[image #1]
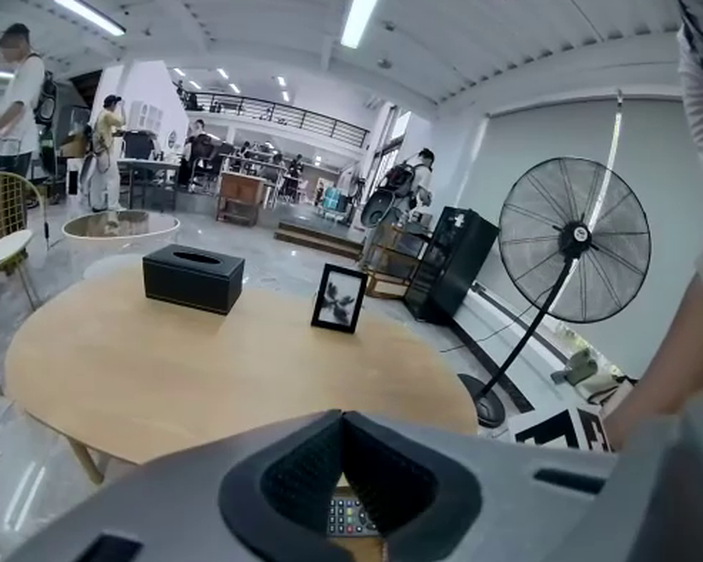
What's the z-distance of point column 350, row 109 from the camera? roughly 4.38 m
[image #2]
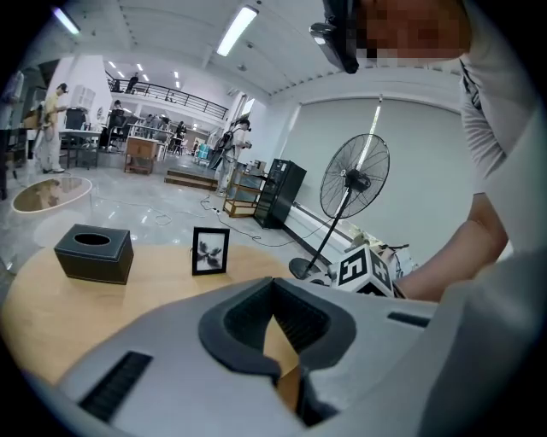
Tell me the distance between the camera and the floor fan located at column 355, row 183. roughly 0.99 m
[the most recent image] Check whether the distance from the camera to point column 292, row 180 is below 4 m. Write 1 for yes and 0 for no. 1
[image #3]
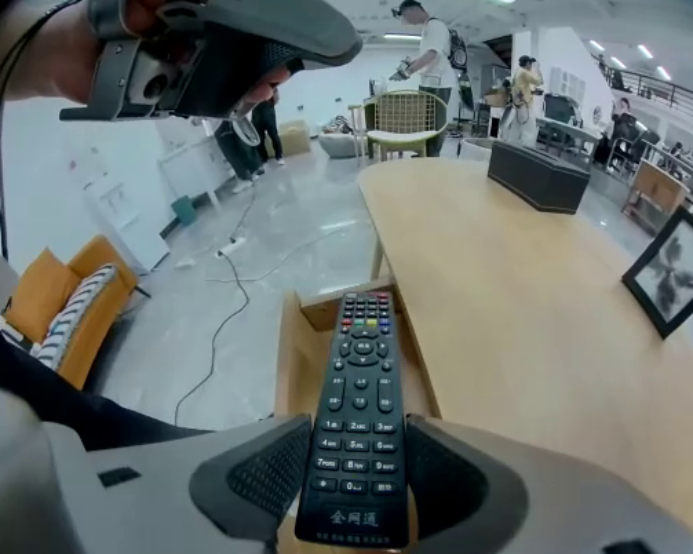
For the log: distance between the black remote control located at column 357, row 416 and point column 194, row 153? roughly 2.97 m
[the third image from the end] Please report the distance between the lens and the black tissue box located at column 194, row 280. roughly 0.38 m
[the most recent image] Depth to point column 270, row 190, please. roughly 2.13 m
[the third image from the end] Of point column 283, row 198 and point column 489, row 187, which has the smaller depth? point column 489, row 187
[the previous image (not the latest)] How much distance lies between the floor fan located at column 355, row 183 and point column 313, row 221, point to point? roughly 0.98 m
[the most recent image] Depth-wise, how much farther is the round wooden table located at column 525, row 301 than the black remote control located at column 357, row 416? roughly 0.07 m
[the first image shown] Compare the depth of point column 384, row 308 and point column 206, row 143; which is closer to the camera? point column 384, row 308
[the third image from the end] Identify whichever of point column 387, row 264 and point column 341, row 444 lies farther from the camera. point column 387, row 264
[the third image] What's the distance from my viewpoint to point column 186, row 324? roughly 0.84 m
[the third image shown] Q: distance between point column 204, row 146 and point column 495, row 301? roughly 3.15 m
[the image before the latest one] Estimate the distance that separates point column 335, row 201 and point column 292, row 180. roughly 0.91 m
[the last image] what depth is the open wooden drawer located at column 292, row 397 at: roughly 0.19 m
